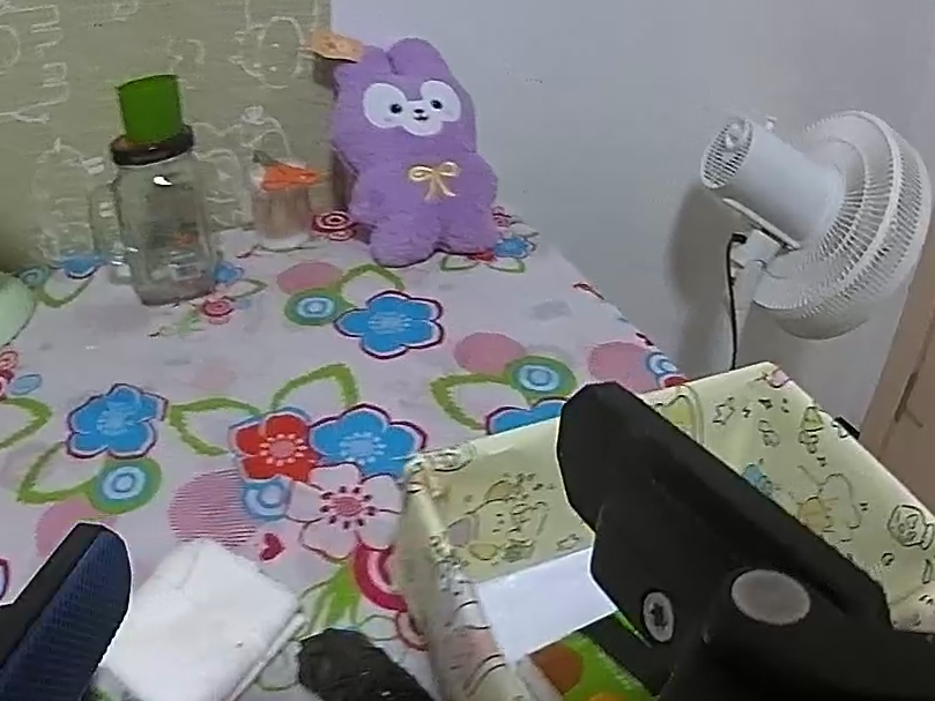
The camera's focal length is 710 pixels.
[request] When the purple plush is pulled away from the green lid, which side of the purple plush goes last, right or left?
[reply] left
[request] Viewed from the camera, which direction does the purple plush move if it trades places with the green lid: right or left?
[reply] left
